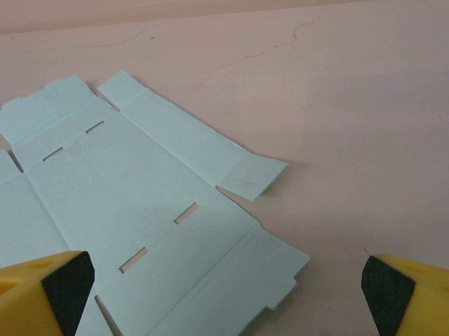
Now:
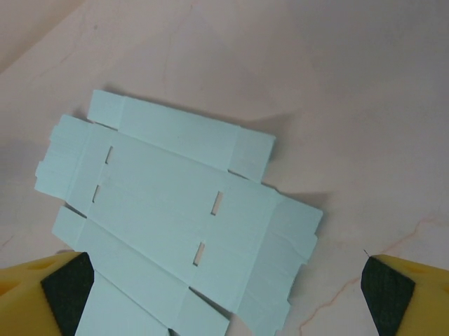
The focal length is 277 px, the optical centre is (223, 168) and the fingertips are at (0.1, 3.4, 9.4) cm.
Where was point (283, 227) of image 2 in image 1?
[255, 263]
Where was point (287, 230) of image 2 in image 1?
[259, 267]
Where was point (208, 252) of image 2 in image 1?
[145, 261]
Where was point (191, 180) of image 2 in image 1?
[170, 181]
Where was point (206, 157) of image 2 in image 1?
[198, 166]
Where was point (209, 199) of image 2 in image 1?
[179, 207]
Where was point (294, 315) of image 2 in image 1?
out of view
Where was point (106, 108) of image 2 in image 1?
[122, 89]
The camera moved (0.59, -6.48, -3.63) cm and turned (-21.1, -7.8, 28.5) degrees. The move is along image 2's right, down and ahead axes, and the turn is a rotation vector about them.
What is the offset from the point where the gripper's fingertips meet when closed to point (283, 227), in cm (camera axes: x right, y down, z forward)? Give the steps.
Same point in image 1: (255, 263)
Lens distortion: small
Without the rotation = (255, 263) rotated by (21.1, 7.8, -28.5) degrees = (307, 127)
Parallax in y = 127 - 227 = -100 px
Pixels from centre = 127 - 168 = -41 px
Depth = (focal length * move down - pixels from centre * move ahead) / parallax = (277 * (-6.48) - (-41) * (-3.63)) / (-100) = (-1794.96 - 148.83) / (-100) = -1943.79 / (-100) = 19.4 cm
Right of the camera = (x - centre x) * depth / focal length = (283 - 223) * 19.4 / 277 = 4.2 cm
Down from the camera = (y - centre y) * depth / focal length = (227 - 168) * 19.4 / 277 = 4.1 cm
Offset = (right, down, depth) - fingertips = (4.2, 4.1, 19.4) - (0.1, 3.4, 9.4) = (4.1, 0.7, 10.0) cm
If I closed now, would that point be between the fingertips? no
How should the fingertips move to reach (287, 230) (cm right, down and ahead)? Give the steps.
Same point in image 1: (259, 267)
Lens distortion: small
Without the rotation = (259, 267) rotated by (21.1, 7.8, -28.5) degrees = (313, 129)
Parallax in y = 129 - 230 = -101 px
Pixels from centre = 129 - 168 = -39 px
Depth = (focal length * move down - pixels from centre * move ahead) / parallax = (277 * (-6.48) - (-39) * (-3.63)) / (-101) = (-1794.96 - 141.57) / (-101) = -1936.53 / (-101) = 19.2 cm
Right of the camera ≈ 4.5 cm
Down from the camera ≈ 4.4 cm
Offset = (right, down, depth) - fingertips = (4.5, 4.4, 19.2) - (0.1, 3.4, 9.4) = (4.4, 1.0, 9.8) cm
If I closed now, would that point be between the fingertips? no
